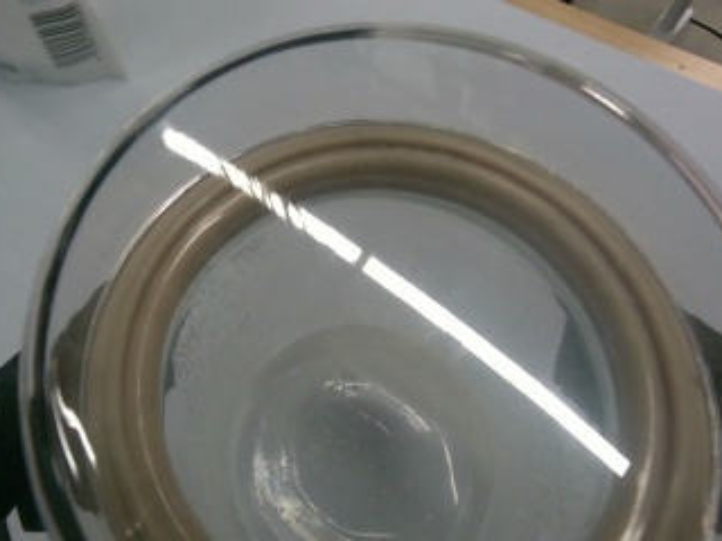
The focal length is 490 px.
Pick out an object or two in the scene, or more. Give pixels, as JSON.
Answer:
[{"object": "round glass lid", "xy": [386, 339]}]

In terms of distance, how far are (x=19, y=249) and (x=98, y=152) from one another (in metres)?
0.065

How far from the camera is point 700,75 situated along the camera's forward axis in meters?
0.349

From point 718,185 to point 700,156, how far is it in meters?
0.021

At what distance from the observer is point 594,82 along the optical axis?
0.306 meters

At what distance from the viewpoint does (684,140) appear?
285mm

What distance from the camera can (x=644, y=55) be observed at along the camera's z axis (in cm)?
35.5

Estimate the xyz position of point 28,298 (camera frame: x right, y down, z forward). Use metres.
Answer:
(-0.144, 0.012, 0.200)

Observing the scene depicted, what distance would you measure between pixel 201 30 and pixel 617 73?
26.2 cm

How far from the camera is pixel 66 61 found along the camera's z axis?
0.849 ft

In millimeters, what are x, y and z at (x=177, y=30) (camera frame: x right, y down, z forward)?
(-118, -155, 306)

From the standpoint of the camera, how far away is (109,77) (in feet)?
0.909

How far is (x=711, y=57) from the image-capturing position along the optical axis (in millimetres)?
1525

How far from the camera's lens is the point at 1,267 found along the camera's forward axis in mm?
208

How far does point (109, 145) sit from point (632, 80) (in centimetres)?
30.7
